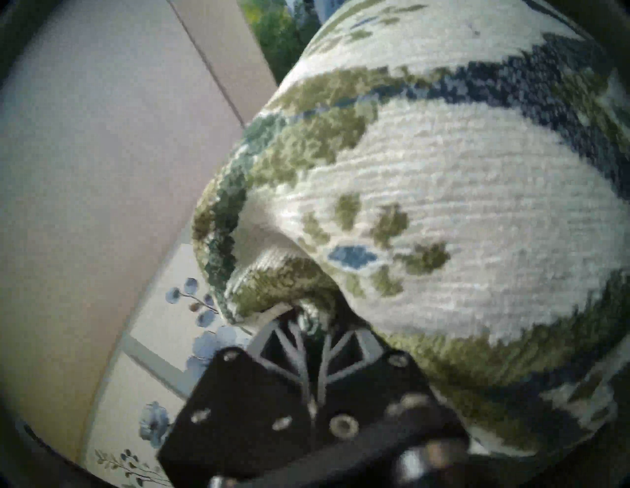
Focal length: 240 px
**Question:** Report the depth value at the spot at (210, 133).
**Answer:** 1696 mm.

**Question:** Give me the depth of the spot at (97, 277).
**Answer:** 1134 mm.

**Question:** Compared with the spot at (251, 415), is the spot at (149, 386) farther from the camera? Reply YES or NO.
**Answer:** YES.

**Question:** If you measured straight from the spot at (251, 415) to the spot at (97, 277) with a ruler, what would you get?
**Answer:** 1597 mm.

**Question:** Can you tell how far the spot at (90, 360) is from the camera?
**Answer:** 1081 mm.

